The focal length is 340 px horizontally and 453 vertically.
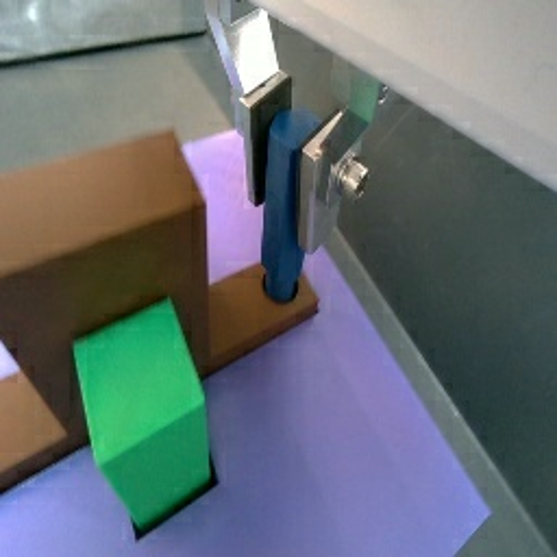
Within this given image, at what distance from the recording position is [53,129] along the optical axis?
314mm

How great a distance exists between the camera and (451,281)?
221mm

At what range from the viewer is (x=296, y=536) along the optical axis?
13.1 cm

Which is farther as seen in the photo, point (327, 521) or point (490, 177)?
point (490, 177)

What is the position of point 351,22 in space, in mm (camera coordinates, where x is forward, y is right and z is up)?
(73, 17, 41)

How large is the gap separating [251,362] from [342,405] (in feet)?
0.151

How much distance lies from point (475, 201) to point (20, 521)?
25.2 cm

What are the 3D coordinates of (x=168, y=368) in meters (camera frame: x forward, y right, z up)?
(0.101, -0.031, -0.020)

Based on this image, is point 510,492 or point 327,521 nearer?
point 327,521

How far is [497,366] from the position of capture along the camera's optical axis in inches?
8.02

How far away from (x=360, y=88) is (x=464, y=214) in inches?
5.60

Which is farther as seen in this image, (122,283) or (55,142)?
(55,142)

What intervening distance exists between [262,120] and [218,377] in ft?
0.288

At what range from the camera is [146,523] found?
0.129 meters

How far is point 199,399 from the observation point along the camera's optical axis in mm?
97

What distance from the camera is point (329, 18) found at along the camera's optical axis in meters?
0.076

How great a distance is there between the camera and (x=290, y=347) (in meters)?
0.172

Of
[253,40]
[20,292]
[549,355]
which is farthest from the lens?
[549,355]

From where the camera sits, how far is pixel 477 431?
216mm

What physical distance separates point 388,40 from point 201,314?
0.093 metres

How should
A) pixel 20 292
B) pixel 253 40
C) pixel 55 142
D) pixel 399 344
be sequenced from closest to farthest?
pixel 20 292 → pixel 253 40 → pixel 399 344 → pixel 55 142

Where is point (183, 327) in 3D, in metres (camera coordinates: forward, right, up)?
(0.129, -0.034, -0.014)

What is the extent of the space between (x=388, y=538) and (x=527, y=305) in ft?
0.424
